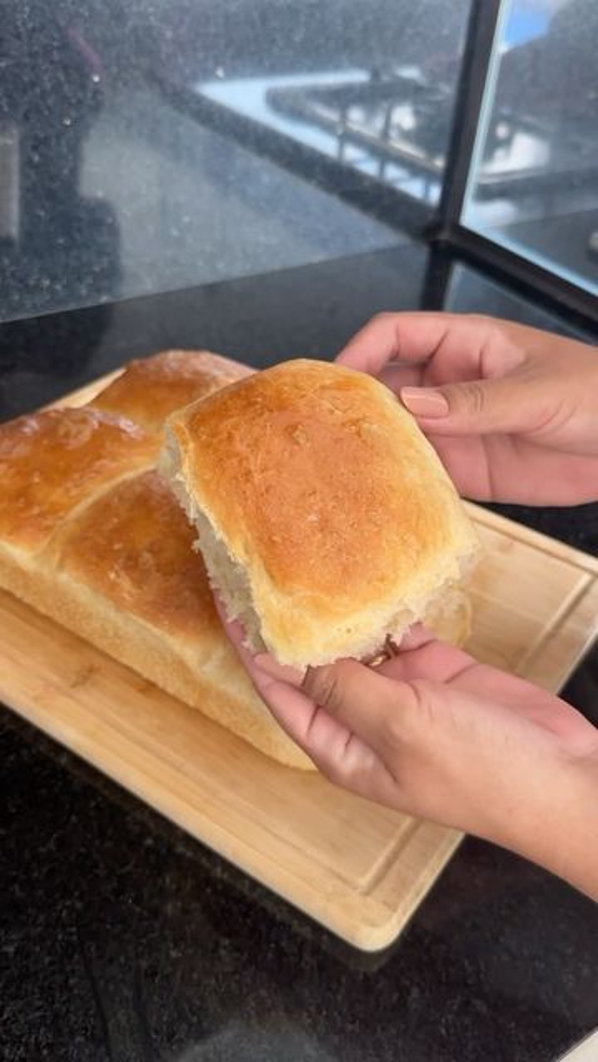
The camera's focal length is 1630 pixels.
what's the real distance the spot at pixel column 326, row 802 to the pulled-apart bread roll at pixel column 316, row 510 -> 12.3 cm.
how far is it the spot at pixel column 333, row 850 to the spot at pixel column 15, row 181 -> 42.5 cm.
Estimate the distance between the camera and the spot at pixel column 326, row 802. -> 63.1 cm.
